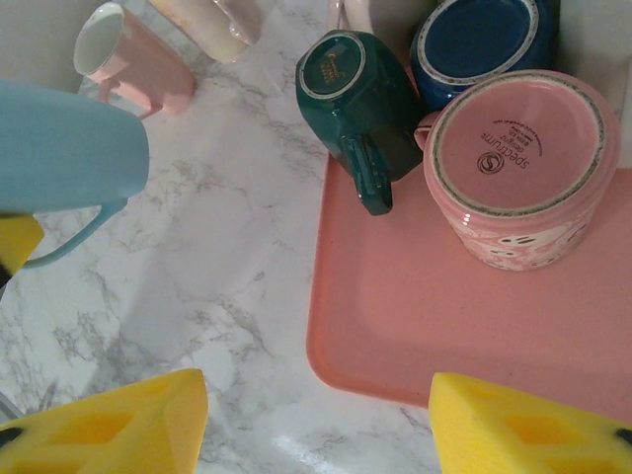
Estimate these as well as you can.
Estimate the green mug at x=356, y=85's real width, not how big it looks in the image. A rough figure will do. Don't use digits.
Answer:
seventy-three millimetres
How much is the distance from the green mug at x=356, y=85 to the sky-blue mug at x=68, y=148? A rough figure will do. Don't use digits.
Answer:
one hundred seventy-seven millimetres
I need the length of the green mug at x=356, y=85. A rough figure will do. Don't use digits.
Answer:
one hundred twenty-six millimetres
